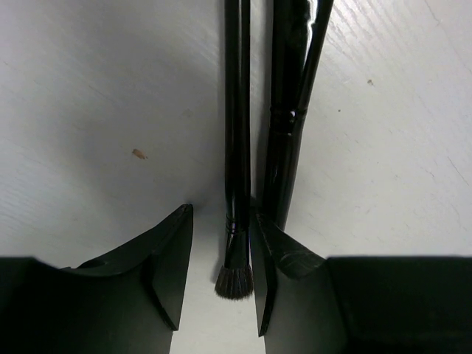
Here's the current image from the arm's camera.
Estimate the camera's range to the black brush at <234, 285>. A rough figure will do.
18 centimeters.
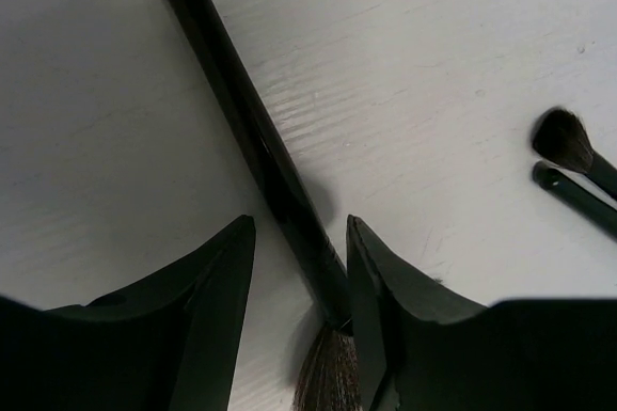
Estimate the camera's range to the black brush at <327, 396>. A rough figure will do.
17 centimeters.
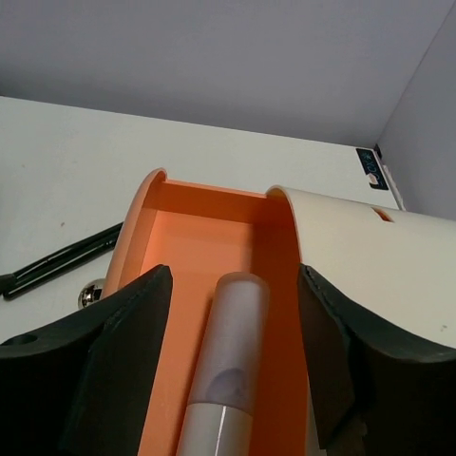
Estimate the camera's range to the round metal knob. A rough figure will do.
40 centimeters.
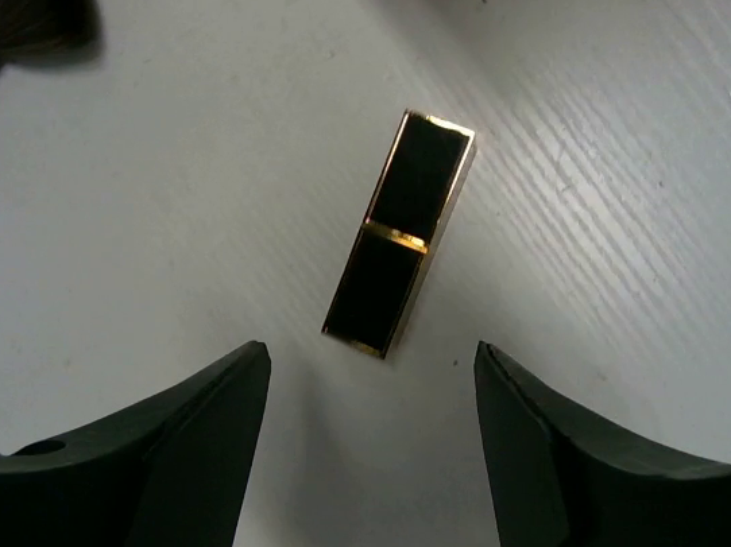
Estimate the camera's range to the black fan brush. A rough figure will do.
19 centimeters.
